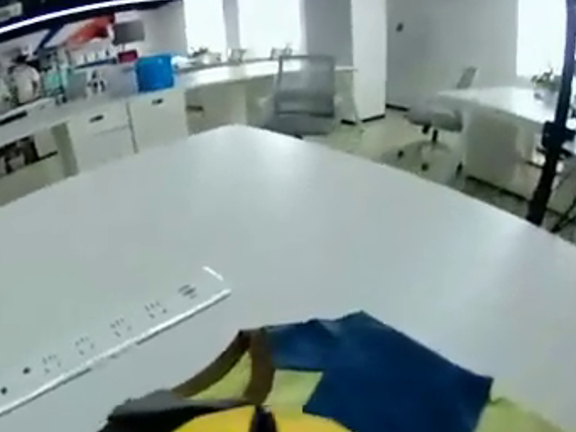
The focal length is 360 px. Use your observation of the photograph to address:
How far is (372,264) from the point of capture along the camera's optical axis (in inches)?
16.42

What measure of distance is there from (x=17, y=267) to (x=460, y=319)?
593 mm

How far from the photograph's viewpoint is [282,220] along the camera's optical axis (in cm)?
51.3

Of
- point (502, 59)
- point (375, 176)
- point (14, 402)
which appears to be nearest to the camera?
point (14, 402)

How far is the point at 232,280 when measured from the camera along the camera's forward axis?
1.287 ft

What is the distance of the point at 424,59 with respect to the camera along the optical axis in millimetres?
4432

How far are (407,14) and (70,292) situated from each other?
5350 mm

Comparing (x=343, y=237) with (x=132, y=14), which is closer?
(x=343, y=237)

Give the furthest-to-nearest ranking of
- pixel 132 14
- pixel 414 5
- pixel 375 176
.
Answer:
1. pixel 132 14
2. pixel 414 5
3. pixel 375 176

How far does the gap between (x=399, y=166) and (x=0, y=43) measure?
655.2 centimetres

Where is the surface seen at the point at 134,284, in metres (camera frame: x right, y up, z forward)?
(-0.181, -0.078, 0.386)

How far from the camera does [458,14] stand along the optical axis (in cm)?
381.8

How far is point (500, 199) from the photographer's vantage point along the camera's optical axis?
247.2cm

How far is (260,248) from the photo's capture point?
44.9cm

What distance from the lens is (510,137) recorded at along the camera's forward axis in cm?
243.0

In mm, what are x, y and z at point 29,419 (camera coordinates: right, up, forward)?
(-227, -173, 213)

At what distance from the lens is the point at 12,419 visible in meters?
0.208

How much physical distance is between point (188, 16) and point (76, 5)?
222.6cm

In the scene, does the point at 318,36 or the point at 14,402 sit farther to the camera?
the point at 318,36

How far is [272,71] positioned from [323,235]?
2798 mm

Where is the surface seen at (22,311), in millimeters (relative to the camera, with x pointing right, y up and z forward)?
(-324, -108, 336)

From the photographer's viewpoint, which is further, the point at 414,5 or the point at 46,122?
the point at 414,5

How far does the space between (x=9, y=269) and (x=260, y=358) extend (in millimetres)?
420
